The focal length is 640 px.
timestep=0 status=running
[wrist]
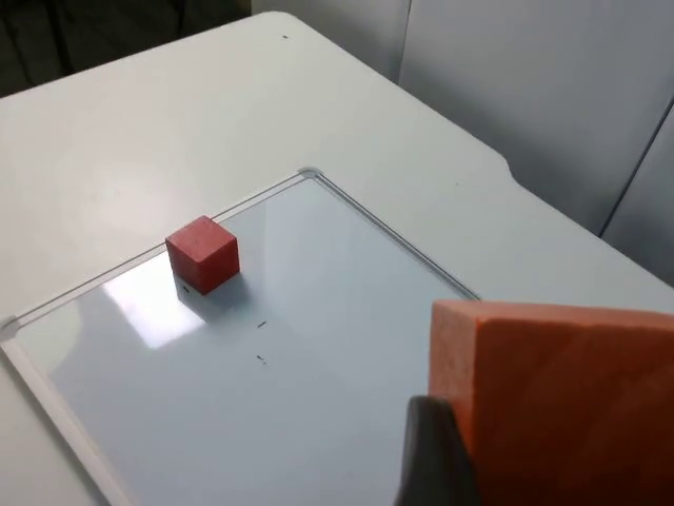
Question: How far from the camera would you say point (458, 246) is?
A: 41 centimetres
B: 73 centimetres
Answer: B: 73 centimetres

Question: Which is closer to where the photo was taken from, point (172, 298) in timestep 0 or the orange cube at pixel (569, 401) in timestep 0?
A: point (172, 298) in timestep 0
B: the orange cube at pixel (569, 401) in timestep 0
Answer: B: the orange cube at pixel (569, 401) in timestep 0

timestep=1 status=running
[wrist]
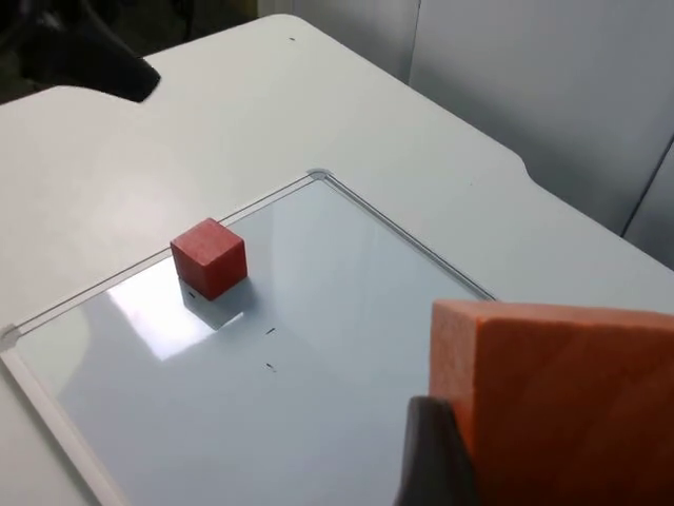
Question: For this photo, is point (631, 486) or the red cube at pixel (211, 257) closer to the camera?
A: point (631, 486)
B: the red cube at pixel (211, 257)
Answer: A: point (631, 486)

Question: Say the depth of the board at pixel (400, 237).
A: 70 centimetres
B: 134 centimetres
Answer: A: 70 centimetres

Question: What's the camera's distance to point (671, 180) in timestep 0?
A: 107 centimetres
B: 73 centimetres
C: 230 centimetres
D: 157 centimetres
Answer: B: 73 centimetres

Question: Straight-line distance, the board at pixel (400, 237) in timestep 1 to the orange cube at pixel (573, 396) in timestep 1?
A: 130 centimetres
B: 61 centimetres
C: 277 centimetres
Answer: B: 61 centimetres

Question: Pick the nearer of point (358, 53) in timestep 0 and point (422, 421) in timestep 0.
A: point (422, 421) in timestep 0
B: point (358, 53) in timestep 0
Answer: A: point (422, 421) in timestep 0

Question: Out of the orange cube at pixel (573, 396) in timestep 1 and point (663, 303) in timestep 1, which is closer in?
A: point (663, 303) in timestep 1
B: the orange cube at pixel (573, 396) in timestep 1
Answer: B: the orange cube at pixel (573, 396) in timestep 1

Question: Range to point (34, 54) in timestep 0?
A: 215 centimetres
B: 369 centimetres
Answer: A: 215 centimetres

